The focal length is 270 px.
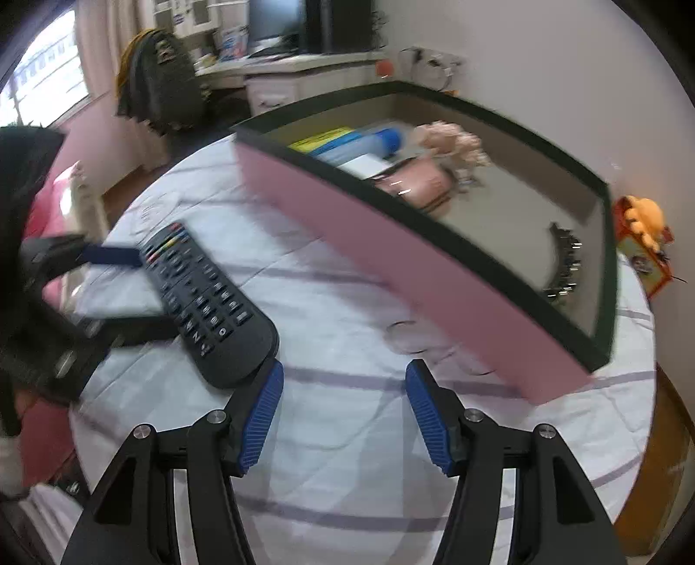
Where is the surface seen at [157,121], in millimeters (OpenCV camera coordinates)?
(-861, -822, 812)

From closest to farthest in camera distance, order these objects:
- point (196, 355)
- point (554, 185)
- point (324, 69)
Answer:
point (196, 355), point (554, 185), point (324, 69)

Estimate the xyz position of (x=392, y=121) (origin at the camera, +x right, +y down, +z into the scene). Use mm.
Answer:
(62, -224, 284)

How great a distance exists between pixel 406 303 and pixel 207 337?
10.9 cm

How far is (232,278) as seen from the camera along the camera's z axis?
15.7 cm

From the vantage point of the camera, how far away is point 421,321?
0.142 metres

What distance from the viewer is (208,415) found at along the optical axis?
0.073 meters

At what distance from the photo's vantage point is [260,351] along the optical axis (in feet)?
0.395

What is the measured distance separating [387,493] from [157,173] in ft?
7.802

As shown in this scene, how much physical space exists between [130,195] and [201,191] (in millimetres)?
2055

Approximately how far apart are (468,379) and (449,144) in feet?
0.539

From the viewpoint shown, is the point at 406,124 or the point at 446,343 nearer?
the point at 446,343

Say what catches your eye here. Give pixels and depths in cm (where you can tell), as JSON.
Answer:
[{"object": "orange toy", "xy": [642, 226]}, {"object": "remote", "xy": [209, 304], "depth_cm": 13.5}]

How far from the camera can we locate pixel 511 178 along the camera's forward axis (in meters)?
0.223

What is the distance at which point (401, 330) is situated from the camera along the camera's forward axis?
0.139 meters

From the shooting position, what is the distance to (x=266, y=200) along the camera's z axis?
200 millimetres

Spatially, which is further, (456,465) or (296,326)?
(296,326)

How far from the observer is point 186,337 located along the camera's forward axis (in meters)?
0.126
